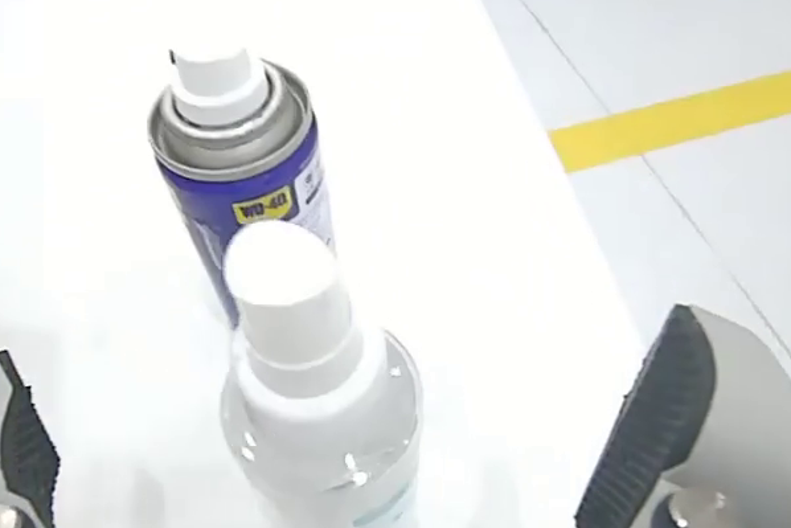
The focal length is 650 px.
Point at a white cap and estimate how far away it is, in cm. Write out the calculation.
Location: (217, 90)
Edge pixels: (169, 86), (266, 86)
Span in the image = 266 − 169 = 97 px
True span ≈ 2.2 cm
Distance = focal length × true span ÷ span in the image = 650 × 2.2 ÷ 97 = 14.7 cm
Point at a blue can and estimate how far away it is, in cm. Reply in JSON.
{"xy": [241, 172], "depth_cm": 16.0}
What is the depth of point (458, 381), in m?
0.226
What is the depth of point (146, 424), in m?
0.226
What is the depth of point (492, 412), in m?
0.219
